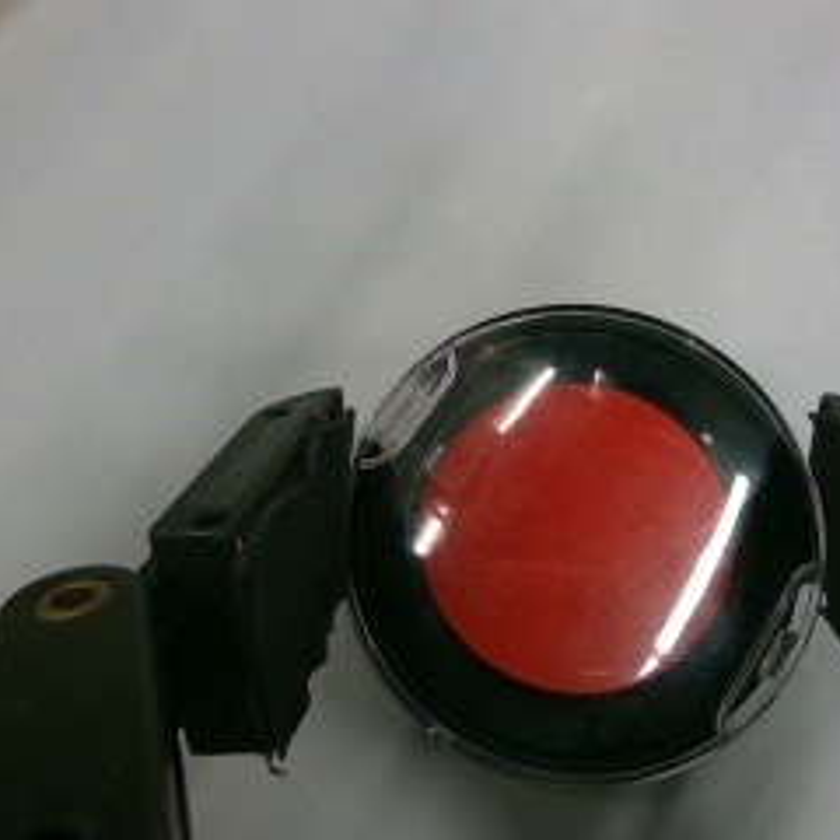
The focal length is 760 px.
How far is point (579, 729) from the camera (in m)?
0.079
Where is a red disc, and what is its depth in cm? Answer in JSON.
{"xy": [572, 533], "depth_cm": 8.5}
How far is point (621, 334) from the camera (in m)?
0.093
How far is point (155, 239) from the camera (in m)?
0.136
